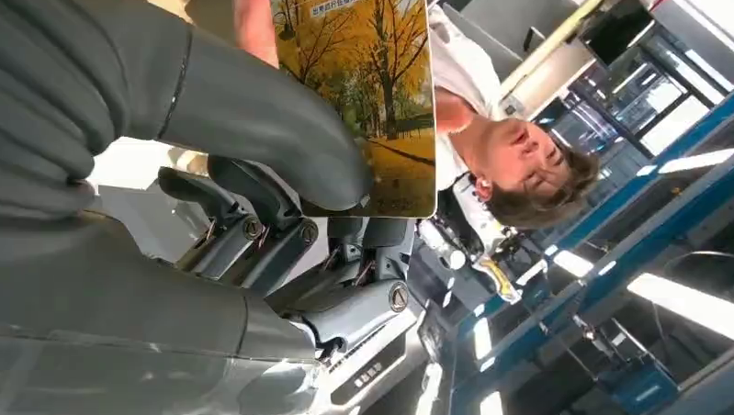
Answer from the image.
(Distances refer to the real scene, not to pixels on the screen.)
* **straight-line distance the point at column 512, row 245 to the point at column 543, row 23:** 1.45 m
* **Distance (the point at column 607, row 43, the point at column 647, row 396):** 2.08 m
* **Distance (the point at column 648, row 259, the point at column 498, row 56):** 2.37 m
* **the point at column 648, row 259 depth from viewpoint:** 3.44 m
